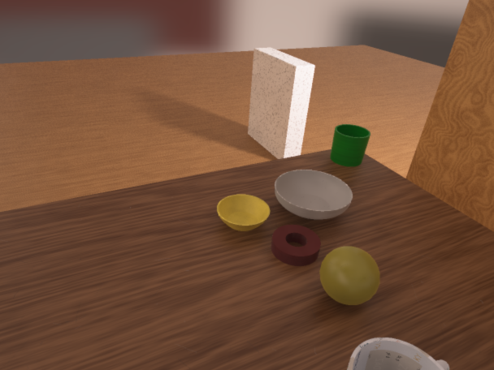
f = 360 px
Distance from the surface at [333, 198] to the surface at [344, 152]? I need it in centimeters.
16

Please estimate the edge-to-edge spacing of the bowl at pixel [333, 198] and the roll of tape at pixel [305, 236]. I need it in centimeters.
2

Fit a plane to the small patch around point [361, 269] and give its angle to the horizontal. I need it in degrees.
34

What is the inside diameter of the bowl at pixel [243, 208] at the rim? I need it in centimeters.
8

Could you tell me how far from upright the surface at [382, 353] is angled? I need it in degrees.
4

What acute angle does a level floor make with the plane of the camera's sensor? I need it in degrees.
58

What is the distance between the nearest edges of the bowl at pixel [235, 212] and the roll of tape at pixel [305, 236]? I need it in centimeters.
2

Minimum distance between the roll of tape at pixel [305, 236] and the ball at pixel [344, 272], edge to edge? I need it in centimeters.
3

